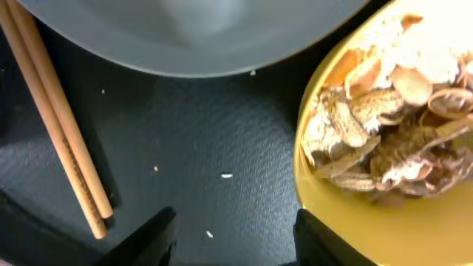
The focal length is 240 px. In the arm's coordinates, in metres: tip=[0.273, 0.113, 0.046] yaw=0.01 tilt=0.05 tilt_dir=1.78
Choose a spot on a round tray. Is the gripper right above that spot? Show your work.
Round tray: at (221, 133)
Where the gripper would land: (235, 158)
Gap right in the picture ≈ -0.009 m
Gap up in the picture ≈ 0.016 m
Picture right, in the arm's axes = (cos(yaw), sin(yaw)) = (cos(0.01), sin(0.01)) = (1.000, 0.010)
Picture up, in the arm's axes = (-sin(yaw), cos(yaw)) = (-0.010, 1.000)
Move = gap right * picture right + gap up * picture up = -0.009 * (1.000, 0.010) + 0.016 * (-0.010, 1.000) = (-0.009, 0.016) m
Goal = tip + move = (0.273, 0.113) + (-0.009, 0.016) = (0.264, 0.129) m
Distance to move = sqrt((-0.009)^2 + 0.016^2) = 0.018 m
Lined up (within 0.02 m)? 0.018 < 0.02, so yes
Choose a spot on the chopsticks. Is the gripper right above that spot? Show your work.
Chopsticks: at (55, 126)
Where the gripper would land: (235, 158)
Gap right in the picture ≈ -0.103 m
Gap up in the picture ≈ 0.021 m
Picture right, in the arm's axes = (cos(yaw), sin(yaw)) = (cos(0.01), sin(0.01)) = (1.000, 0.010)
Picture up, in the arm's axes = (-sin(yaw), cos(yaw)) = (-0.010, 1.000)
Move = gap right * picture right + gap up * picture up = -0.103 * (1.000, 0.010) + 0.021 * (-0.010, 1.000) = (-0.103, 0.020) m
Goal = tip + move = (0.273, 0.113) + (-0.103, 0.020) = (0.170, 0.133) m
Distance to move = sqrt((-0.103)^2 + 0.020^2) = 0.105 m
Lined up (within 0.02 m)? 0.105 >= 0.02, so no
